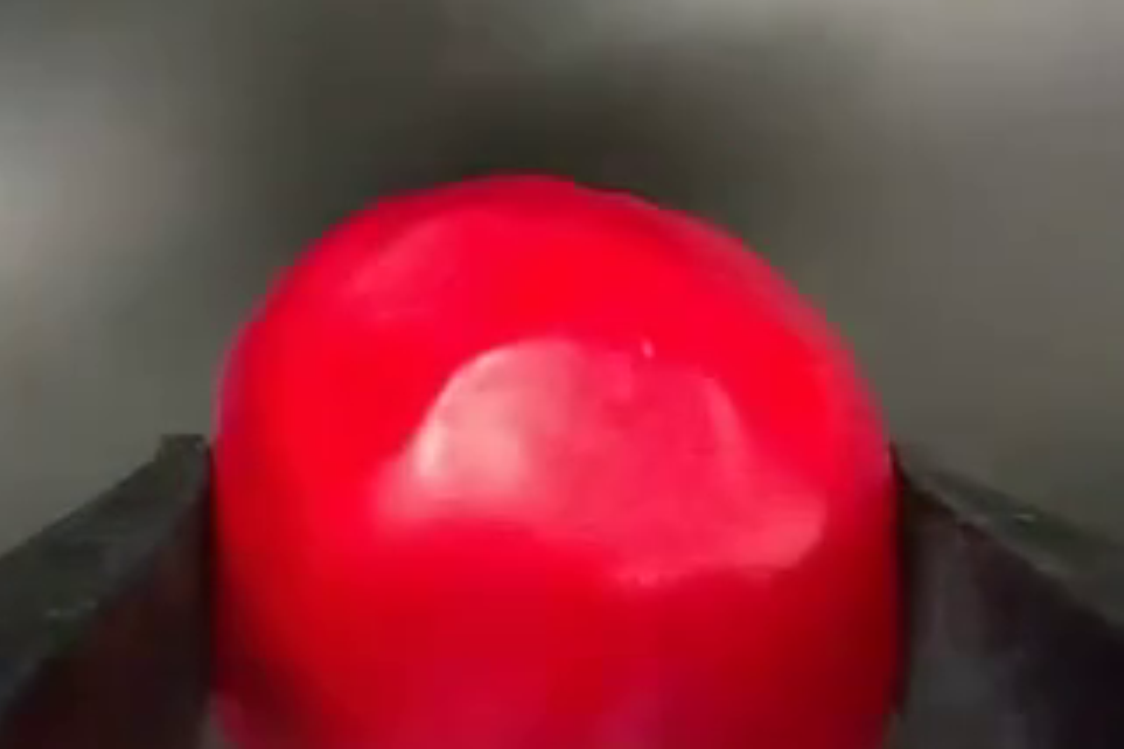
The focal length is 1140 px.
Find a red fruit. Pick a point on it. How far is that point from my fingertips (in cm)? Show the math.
Where the fingertips would meet: at (549, 489), depth ~ 11.0 cm
Red fruit: at (562, 593), depth ~ 8.5 cm
Forward = object depth - fingertip depth = 8.5 - 11.0 = -2.5 cm
Right of the fingertips ~ -0.1 cm
Down from the fingertips ~ 0.3 cm
Straight-line distance = sqrt(forward**2 + right**2 + down**2) = sqrt((-2.5)**2 + (-0.1)**2 + 0.3**2) = 2.5 cm
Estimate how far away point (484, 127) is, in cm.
18.1
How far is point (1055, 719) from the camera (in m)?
0.074
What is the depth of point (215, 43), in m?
0.178
